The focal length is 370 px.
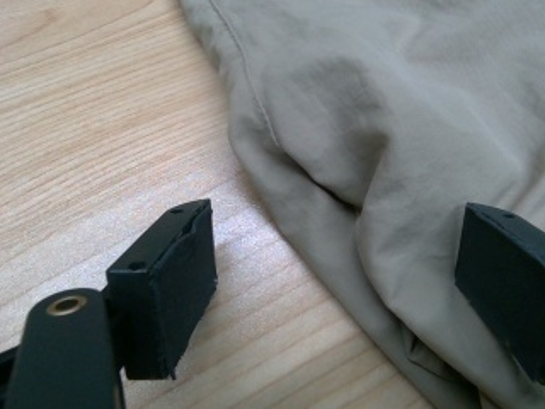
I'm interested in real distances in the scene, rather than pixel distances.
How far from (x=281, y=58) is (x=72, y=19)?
0.099 m

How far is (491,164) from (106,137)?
0.388 feet

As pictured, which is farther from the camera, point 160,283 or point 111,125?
point 111,125

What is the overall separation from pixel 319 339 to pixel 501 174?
66 millimetres

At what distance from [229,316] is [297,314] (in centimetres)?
1.9

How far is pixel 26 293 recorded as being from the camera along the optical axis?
105mm

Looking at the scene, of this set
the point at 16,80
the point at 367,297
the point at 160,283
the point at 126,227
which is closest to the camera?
the point at 160,283

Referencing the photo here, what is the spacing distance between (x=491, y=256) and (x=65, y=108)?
0.138 metres

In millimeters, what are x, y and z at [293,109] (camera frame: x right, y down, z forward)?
(6, -25, 99)

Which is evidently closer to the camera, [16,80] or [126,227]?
[126,227]

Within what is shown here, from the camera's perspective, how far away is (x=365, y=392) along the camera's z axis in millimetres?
93

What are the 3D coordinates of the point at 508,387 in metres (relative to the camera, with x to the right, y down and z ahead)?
(0.049, 0.038, 0.073)

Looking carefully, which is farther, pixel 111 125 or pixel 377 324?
pixel 111 125

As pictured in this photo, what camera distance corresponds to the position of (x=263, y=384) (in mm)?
94

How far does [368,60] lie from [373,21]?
3.4 cm

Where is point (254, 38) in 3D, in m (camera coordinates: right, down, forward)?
(-0.005, -0.053, 0.117)

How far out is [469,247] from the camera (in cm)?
8.3

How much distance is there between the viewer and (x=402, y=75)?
3.83 inches

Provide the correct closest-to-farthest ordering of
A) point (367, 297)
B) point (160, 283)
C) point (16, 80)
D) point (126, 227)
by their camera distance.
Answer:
point (160, 283) < point (367, 297) < point (126, 227) < point (16, 80)

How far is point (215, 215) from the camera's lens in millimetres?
115

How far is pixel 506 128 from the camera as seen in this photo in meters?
0.102

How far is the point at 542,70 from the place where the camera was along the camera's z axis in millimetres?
109

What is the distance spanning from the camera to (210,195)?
0.118 meters
